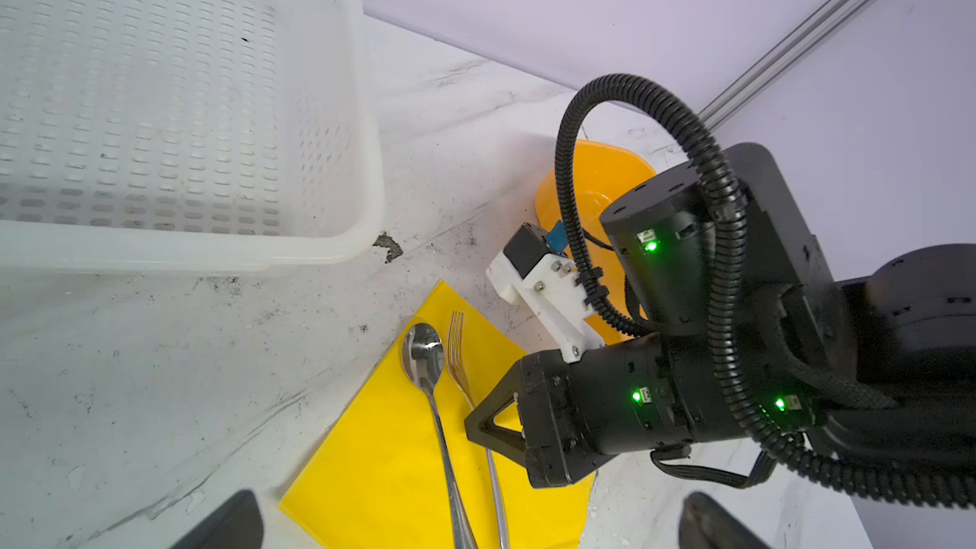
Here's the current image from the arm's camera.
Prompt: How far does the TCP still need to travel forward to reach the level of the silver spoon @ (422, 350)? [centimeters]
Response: Approximately 19.7 cm.

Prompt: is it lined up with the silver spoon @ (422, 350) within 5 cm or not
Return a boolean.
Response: False

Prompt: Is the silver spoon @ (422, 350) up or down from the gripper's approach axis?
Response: Down.

